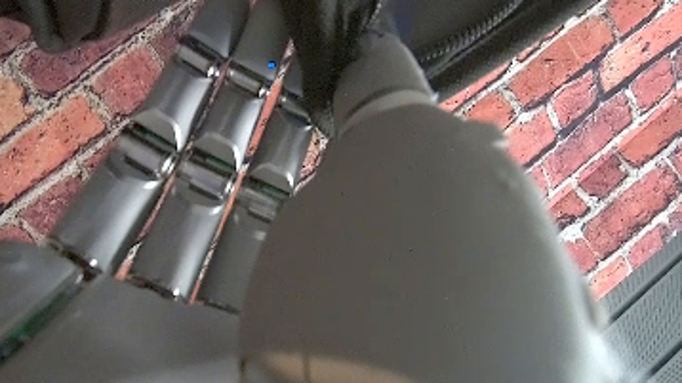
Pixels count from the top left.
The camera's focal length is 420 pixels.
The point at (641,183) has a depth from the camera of 822 millimetres.
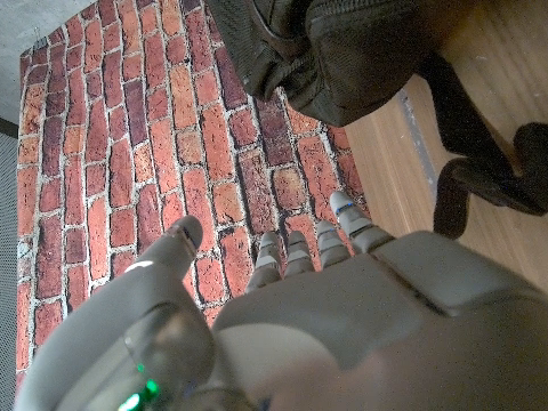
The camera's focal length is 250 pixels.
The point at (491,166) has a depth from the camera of 131 millimetres.
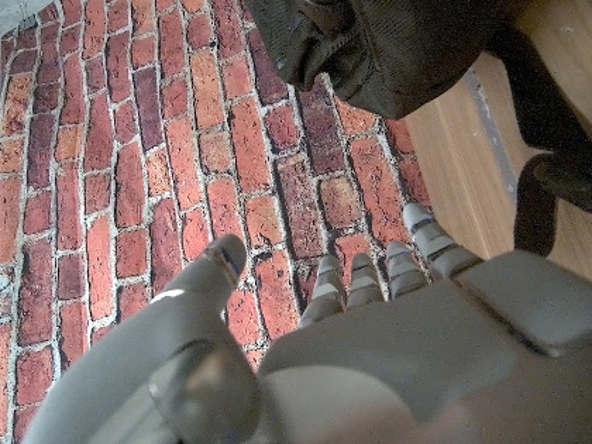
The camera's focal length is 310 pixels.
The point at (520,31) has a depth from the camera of 177 millimetres.
